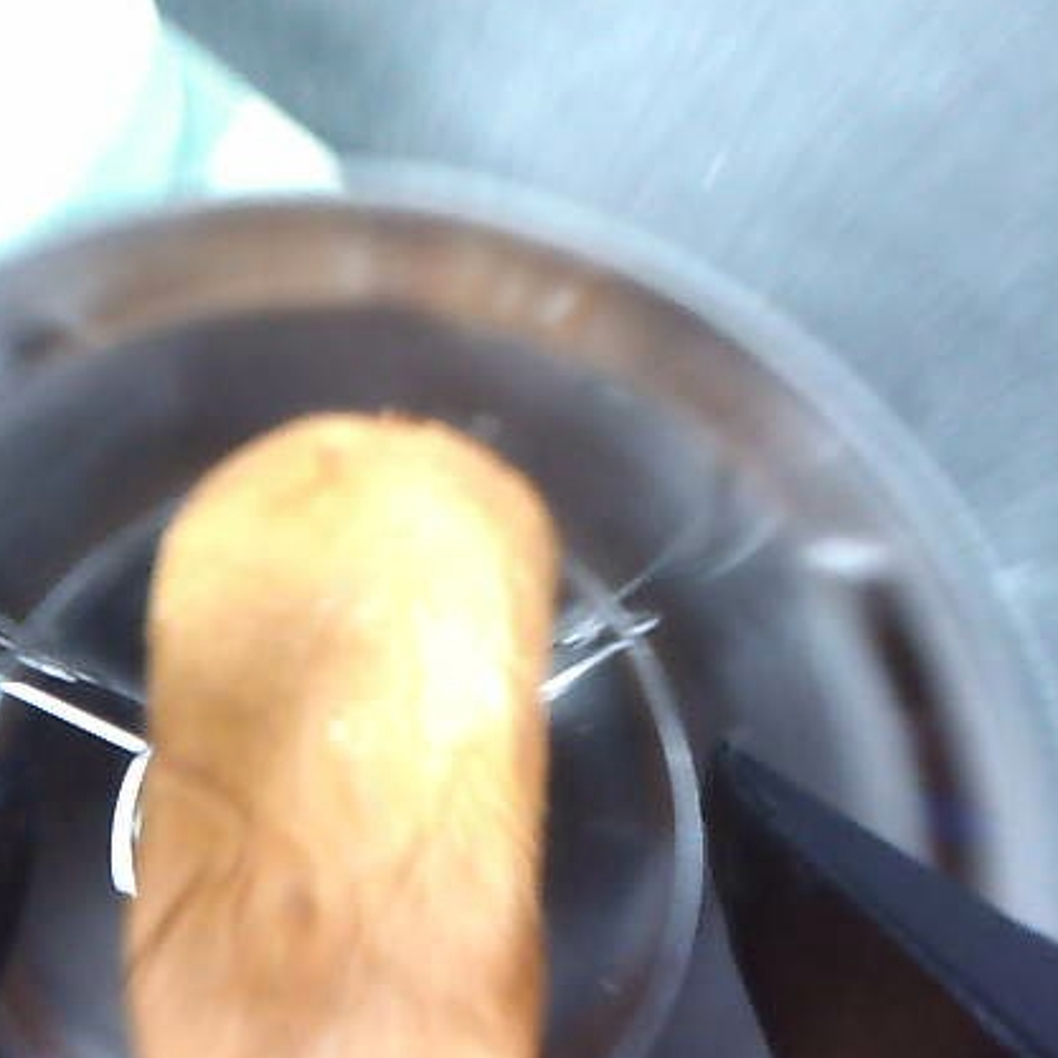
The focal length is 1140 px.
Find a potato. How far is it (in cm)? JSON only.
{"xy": [336, 922], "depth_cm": 11.9}
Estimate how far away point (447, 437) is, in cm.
13.0
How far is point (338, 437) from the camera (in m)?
0.128
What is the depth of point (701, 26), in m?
0.271
